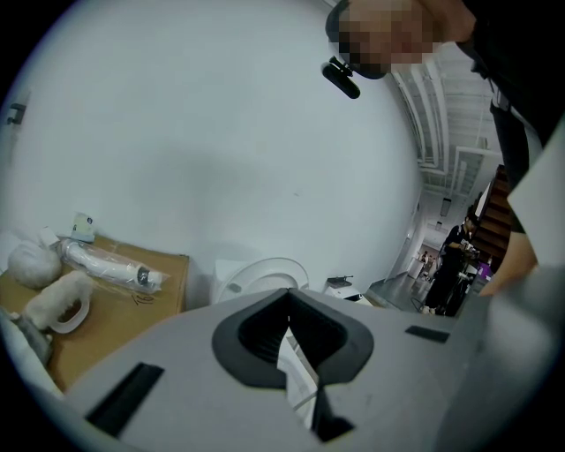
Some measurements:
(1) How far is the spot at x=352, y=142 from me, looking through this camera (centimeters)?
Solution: 70.6 centimeters.
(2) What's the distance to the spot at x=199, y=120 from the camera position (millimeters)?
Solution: 348 millimeters.
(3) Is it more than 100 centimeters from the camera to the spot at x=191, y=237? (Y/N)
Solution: N.
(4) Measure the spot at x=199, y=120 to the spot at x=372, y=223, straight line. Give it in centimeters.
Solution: 137.9 centimeters.
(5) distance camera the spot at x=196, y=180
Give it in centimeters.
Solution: 41.0 centimeters.
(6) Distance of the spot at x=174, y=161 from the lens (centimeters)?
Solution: 35.4 centimeters.
